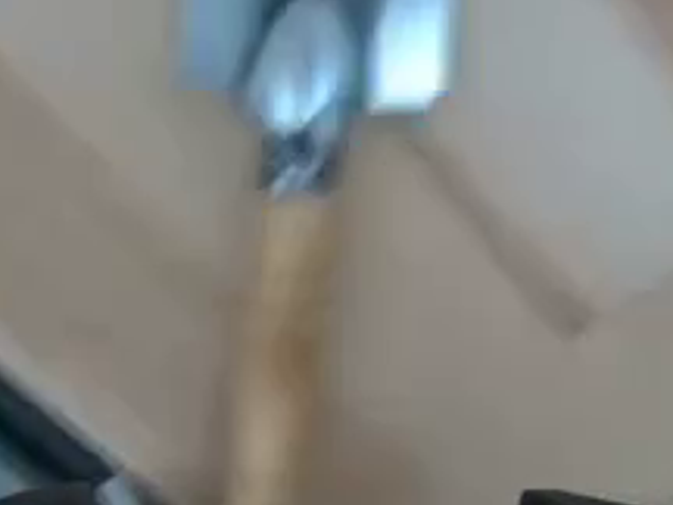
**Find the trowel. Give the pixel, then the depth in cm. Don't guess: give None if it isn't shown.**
(x=291, y=166), 19cm

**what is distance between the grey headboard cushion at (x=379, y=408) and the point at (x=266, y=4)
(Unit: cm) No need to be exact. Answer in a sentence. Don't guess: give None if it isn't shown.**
None

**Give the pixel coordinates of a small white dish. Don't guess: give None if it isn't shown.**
None

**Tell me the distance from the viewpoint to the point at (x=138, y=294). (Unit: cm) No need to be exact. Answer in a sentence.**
Measured from the camera, the point at (x=138, y=294) is 21cm away.

